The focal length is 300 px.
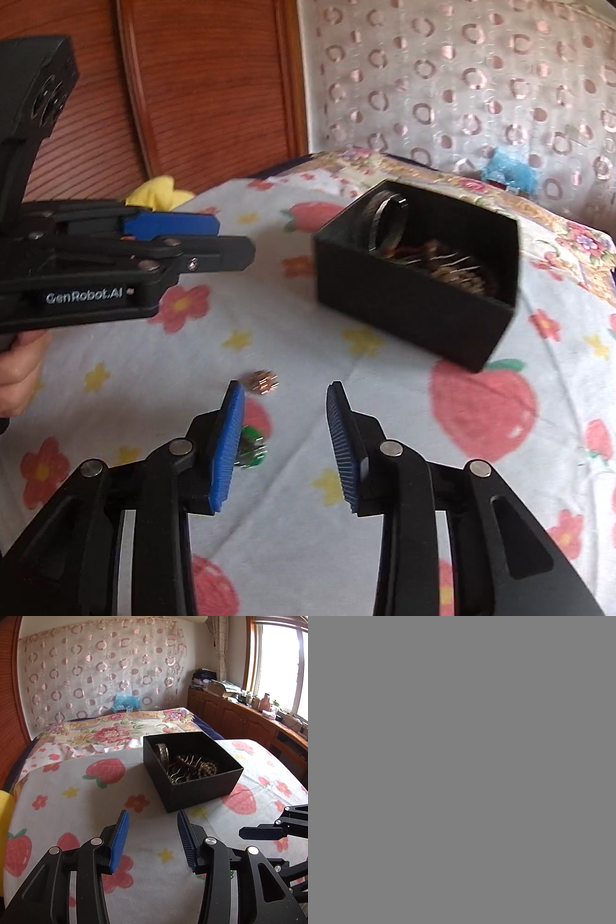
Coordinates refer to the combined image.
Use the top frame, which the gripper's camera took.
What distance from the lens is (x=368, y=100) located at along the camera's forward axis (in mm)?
1697

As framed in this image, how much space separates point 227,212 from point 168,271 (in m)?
0.262

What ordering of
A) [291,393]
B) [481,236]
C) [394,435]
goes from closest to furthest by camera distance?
1. [394,435]
2. [291,393]
3. [481,236]

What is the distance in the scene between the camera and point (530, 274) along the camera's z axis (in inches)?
9.32

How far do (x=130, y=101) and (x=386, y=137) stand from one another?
1.731m

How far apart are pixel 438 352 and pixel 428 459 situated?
0.226 ft

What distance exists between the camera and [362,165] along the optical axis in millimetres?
1199

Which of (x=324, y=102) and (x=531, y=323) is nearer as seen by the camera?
(x=531, y=323)

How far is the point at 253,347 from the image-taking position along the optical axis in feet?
0.630

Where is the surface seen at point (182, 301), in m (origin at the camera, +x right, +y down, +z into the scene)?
(-0.101, -0.006, 0.230)

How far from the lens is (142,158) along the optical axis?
730mm

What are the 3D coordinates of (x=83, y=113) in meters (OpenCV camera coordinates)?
(-0.581, -0.529, 0.503)

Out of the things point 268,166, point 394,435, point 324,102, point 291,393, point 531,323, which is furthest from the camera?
point 324,102

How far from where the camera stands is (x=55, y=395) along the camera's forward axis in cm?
16.1

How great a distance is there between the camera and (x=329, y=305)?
0.695 ft

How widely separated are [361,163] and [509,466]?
4.314 feet

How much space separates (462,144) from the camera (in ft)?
5.108

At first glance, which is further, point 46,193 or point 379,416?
point 46,193

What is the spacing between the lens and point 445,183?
3.650 feet

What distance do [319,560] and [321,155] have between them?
4.570 feet

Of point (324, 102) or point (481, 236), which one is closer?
point (481, 236)

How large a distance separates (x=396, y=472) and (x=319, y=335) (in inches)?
5.24

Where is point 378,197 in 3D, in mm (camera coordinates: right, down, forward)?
(55, -84, 215)
